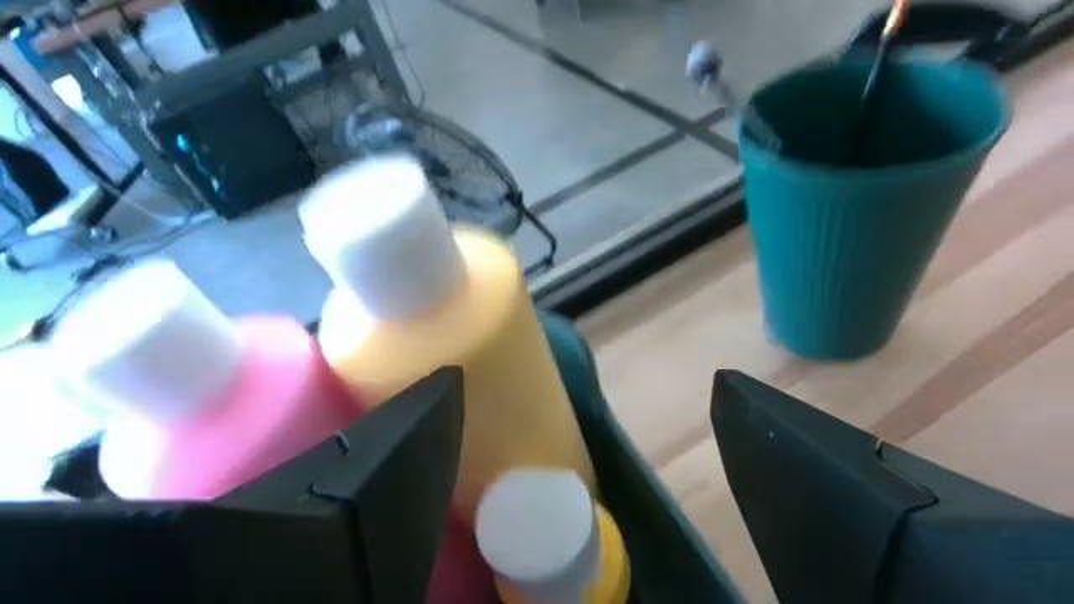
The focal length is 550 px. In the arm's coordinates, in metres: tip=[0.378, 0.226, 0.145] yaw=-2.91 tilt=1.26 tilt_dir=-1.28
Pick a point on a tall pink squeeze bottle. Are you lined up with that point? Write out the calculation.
Tall pink squeeze bottle: at (225, 393)
Spot straight below the gripper: (614, 518)
Offset right in the image ≈ -0.072 m
Offset up in the image ≈ 0.000 m
Image right, in the arm's axes = (cos(yaw), sin(yaw)) = (cos(-2.91), sin(-2.91)) = (-0.973, -0.230)
Image up, in the arm's axes = (-sin(yaw), cos(yaw)) = (0.230, -0.973)
Move = offset right * image right + offset up * image up = -0.072 * (-0.973, -0.230) + 0.000 * (0.230, -0.973) = (0.070, 0.017) m
Goal = tip + move = (0.378, 0.226) + (0.070, 0.017) = (0.448, 0.243) m
Length of the move = sqrt(0.070^2 + 0.017^2) = 0.072 m
Lined up (within 0.02 m)? 0.072 >= 0.02, so no
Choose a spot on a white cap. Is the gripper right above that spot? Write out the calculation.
White cap: at (381, 245)
Spot straight below the gripper: (614, 518)
Offset right in the image ≈ -0.033 m
Offset up in the image ≈ 0.011 m
Image right, in the arm's axes = (cos(yaw), sin(yaw)) = (cos(-2.91), sin(-2.91)) = (-0.973, -0.230)
Image up, in the arm's axes = (-sin(yaw), cos(yaw)) = (0.230, -0.973)
Move = offset right * image right + offset up * image up = -0.033 * (-0.973, -0.230) + 0.011 * (0.230, -0.973) = (0.035, -0.003) m
Goal = tip + move = (0.378, 0.226) + (0.035, -0.003) = (0.413, 0.223) m
Length of the move = sqrt(0.035^2 + (-0.003)^2) = 0.035 m
Lined up (within 0.02 m)? 0.035 >= 0.02, so no
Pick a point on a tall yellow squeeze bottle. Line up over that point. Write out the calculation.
Tall yellow squeeze bottle: at (427, 304)
Spot straight below the gripper: (614, 518)
Offset right in the image ≈ -0.030 m
Offset up in the image ≈ 0.013 m
Image right, in the arm's axes = (cos(yaw), sin(yaw)) = (cos(-2.91), sin(-2.91)) = (-0.973, -0.230)
Image up, in the arm's axes = (-sin(yaw), cos(yaw)) = (0.230, -0.973)
Move = offset right * image right + offset up * image up = -0.030 * (-0.973, -0.230) + 0.013 * (0.230, -0.973) = (0.032, -0.006) m
Goal = tip + move = (0.378, 0.226) + (0.032, -0.006) = (0.410, 0.220) m
Length of the move = sqrt(0.032^2 + (-0.006)^2) = 0.033 m
Lined up to begin with (within 0.02 m)? 0.033 >= 0.02, so no
